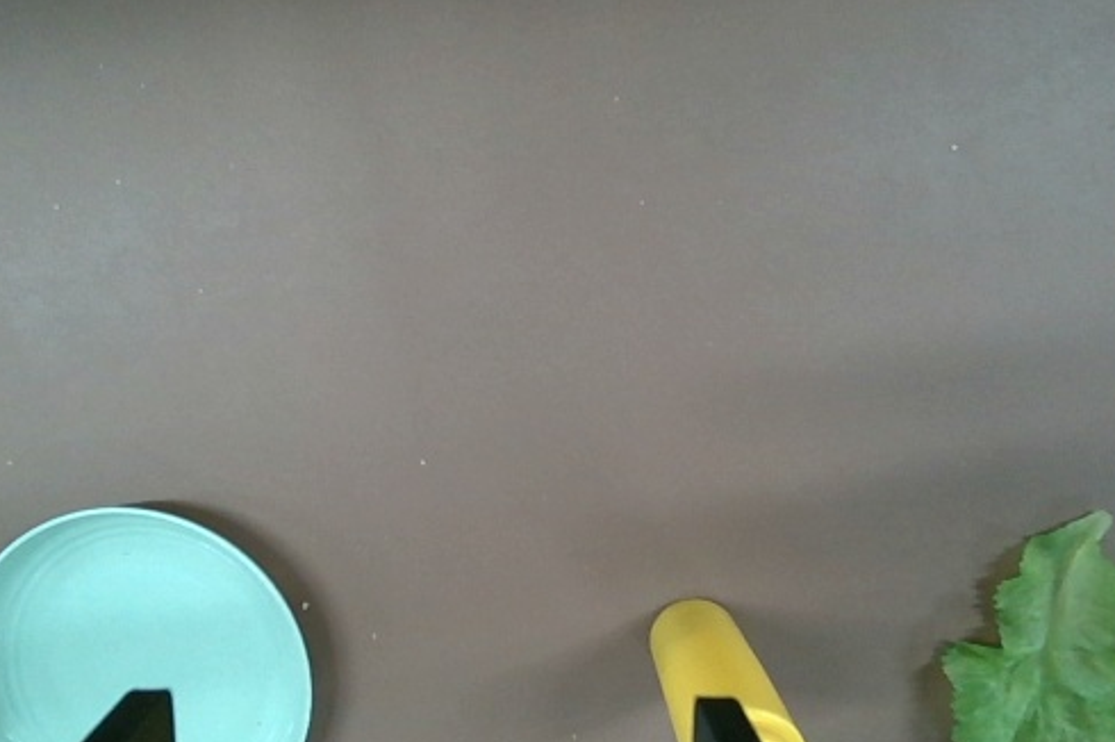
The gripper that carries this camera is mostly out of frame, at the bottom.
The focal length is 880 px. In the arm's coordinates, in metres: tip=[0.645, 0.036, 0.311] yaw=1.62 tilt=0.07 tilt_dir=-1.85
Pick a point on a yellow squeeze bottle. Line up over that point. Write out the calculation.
Yellow squeeze bottle: pixel (706, 649)
Spot straight below the gripper: (512, 452)
Gap right in the picture ~ 0.093 m
Gap up in the picture ~ -0.085 m
Picture right, in the arm's axes = (cos(yaw), sin(yaw)) = (cos(1.62), sin(1.62)) = (-0.049, 0.999)
Picture up, in the arm's axes = (-sin(yaw), cos(yaw)) = (-0.999, -0.049)
Move = gap right * picture right + gap up * picture up = 0.093 * (-0.049, 0.999) + (-0.085) * (-0.999, -0.049) = (0.080, 0.097) m
Target = tip + move = (0.645, 0.036) + (0.080, 0.097) = (0.725, 0.133) m
Length of the move = sqrt(0.080**2 + 0.097**2) = 0.126 m
Already lined up (within 0.02 m)? 0.126 >= 0.02, so no
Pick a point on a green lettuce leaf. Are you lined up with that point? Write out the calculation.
Green lettuce leaf: pixel (1059, 677)
Spot straight below the gripper: (512, 452)
Gap right in the picture ~ 0.289 m
Gap up in the picture ~ -0.120 m
Picture right, in the arm's axes = (cos(yaw), sin(yaw)) = (cos(1.62), sin(1.62)) = (-0.049, 0.999)
Picture up, in the arm's axes = (-sin(yaw), cos(yaw)) = (-0.999, -0.049)
Move = gap right * picture right + gap up * picture up = 0.289 * (-0.049, 0.999) + (-0.120) * (-0.999, -0.049) = (0.106, 0.295) m
Target = tip + move = (0.645, 0.036) + (0.106, 0.295) = (0.751, 0.331) m
Length of the move = sqrt(0.106**2 + 0.295**2) = 0.313 m
Lined up (within 0.02 m)? 0.313 >= 0.02, so no
